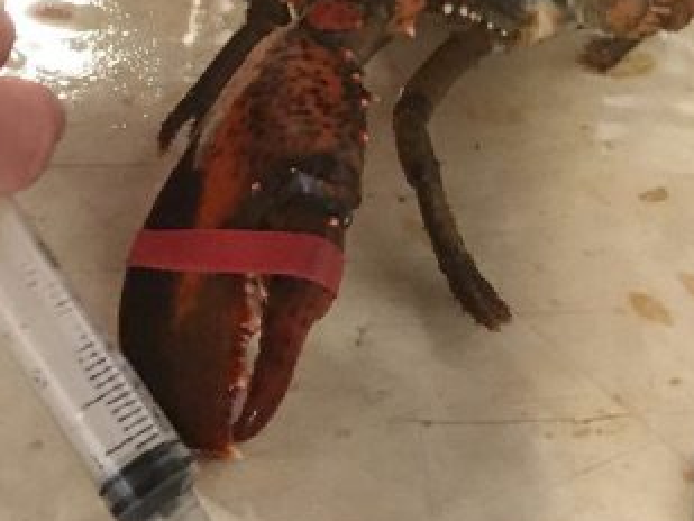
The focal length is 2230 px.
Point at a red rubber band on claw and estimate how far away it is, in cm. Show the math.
Pixel: (239, 252)
Edge pixels: (131, 245), (344, 261)
Size in the image = √((344 − 131)² + (261 − 245)²) = 214 px
Physical size ≈ 3.8 cm
Depth = focal length × physical size / size in the image = 2230 × 3.8 / 214 = 39.6 cm
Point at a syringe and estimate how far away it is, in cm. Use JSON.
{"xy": [84, 385], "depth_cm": 32.9}
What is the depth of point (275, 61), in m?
0.42
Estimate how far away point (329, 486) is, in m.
0.41
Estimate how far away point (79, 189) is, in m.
0.46
